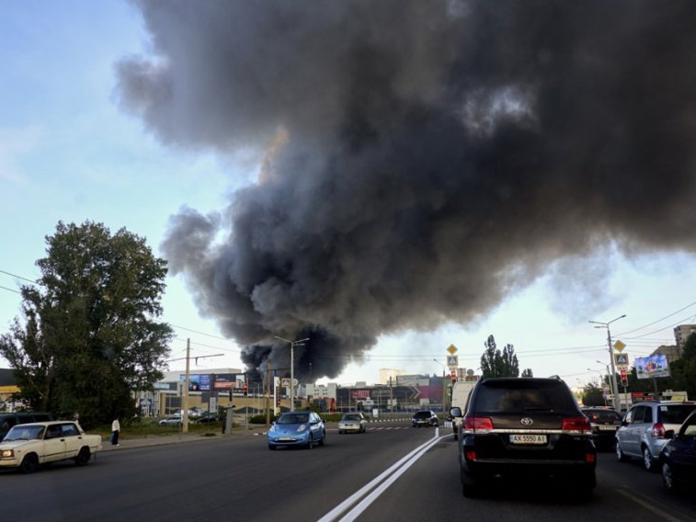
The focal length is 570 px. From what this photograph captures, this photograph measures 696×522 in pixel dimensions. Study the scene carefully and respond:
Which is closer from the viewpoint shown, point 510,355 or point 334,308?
point 334,308

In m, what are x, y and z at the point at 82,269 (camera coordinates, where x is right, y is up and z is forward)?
(-20.75, -0.69, 44.36)

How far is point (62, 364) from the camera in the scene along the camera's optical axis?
128 ft

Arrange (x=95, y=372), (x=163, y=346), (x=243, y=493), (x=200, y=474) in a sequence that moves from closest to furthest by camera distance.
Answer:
(x=243, y=493)
(x=200, y=474)
(x=95, y=372)
(x=163, y=346)

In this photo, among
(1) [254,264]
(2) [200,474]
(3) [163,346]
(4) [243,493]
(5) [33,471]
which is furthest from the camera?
(1) [254,264]

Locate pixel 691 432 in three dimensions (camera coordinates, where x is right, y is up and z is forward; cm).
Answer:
(502, -251, 828)

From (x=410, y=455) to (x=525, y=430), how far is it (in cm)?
953

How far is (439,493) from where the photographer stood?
854 cm

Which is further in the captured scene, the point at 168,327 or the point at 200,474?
the point at 168,327

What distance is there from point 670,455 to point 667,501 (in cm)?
92

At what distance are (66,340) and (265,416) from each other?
2614 centimetres

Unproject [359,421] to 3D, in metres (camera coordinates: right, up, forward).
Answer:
(0.70, -10.19, 36.03)

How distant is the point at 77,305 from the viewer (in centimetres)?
3976

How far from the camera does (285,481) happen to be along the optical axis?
10799 mm

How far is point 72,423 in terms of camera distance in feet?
55.8

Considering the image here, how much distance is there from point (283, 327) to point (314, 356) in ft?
28.6

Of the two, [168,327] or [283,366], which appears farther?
[283,366]

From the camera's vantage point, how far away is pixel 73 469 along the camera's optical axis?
15.7 metres

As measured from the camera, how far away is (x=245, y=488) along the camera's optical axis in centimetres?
985

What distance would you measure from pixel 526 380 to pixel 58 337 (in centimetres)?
3799

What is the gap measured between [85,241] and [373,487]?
138 feet

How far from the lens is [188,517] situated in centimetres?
711

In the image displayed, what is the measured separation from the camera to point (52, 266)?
4371 centimetres
